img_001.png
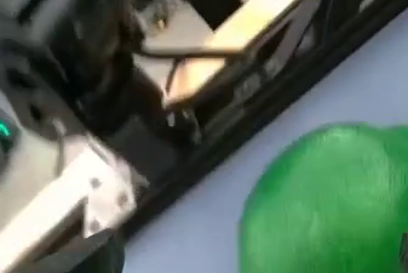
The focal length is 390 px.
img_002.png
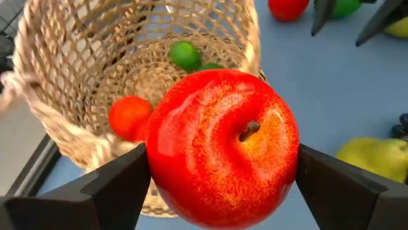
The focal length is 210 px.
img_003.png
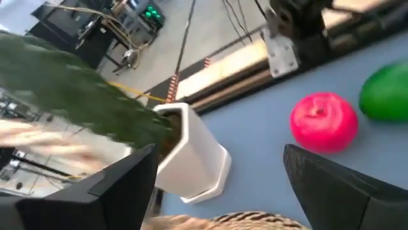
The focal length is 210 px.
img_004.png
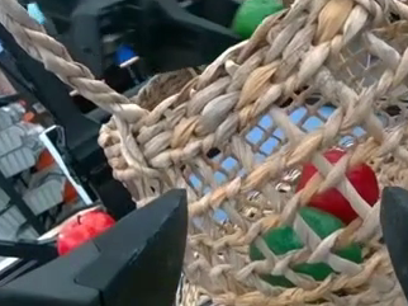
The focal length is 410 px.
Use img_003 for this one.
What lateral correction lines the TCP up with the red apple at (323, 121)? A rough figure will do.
0.13 m to the right
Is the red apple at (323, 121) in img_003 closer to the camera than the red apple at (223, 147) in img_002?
no
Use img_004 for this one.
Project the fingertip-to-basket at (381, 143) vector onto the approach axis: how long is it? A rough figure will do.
roughly 0.05 m
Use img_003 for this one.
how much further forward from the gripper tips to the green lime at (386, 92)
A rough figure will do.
roughly 0.13 m
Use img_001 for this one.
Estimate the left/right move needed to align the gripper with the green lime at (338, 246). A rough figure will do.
0.02 m to the right
